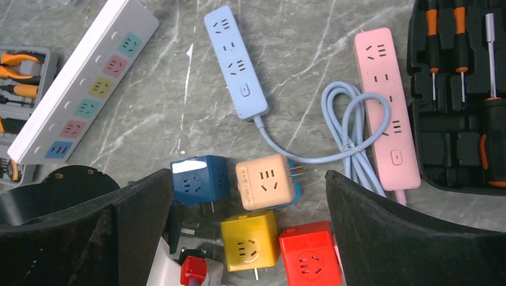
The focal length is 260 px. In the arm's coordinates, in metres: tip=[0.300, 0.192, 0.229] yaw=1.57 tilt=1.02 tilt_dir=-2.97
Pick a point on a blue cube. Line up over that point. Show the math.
Blue cube: pixel (201, 182)
Where the gripper would land: (288, 174)
Error right in the image ≈ -0.111 m
Error up in the image ≈ -0.009 m
Image right, in the arm's axes = (cos(yaw), sin(yaw)) = (cos(1.57), sin(1.57)) = (0.001, 1.000)
Image up, in the arm's axes = (-sin(yaw), cos(yaw)) = (-1.000, 0.001)
Move = error right × image right + error up × image up = -0.111 × (0.001, 1.000) + (-0.009) × (-1.000, 0.001) = (0.009, -0.111) m
New position = tip + move = (0.300, 0.192) + (0.009, -0.111) = (0.309, 0.081) m
Length of the move = √(0.009² + (-0.111)²) = 0.111 m
Lined up before the move (within 0.02 m)? 0.111 ≥ 0.02, so no
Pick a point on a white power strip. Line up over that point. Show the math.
White power strip: pixel (120, 32)
Where the gripper would land: (288, 174)
Error right in the image ≈ -0.248 m
Error up in the image ≈ 0.210 m
Image right, in the arm's axes = (cos(yaw), sin(yaw)) = (cos(1.57), sin(1.57)) = (0.001, 1.000)
Image up, in the arm's axes = (-sin(yaw), cos(yaw)) = (-1.000, 0.001)
Move = error right × image right + error up × image up = -0.248 × (0.001, 1.000) + 0.210 × (-1.000, 0.001) = (-0.210, -0.248) m
New position = tip + move = (0.300, 0.192) + (-0.210, -0.248) = (0.090, -0.056) m
Length of the move = √((-0.210)² + (-0.248)²) = 0.325 m
Lined up before the move (within 0.02 m)? 0.325 ≥ 0.02, so no
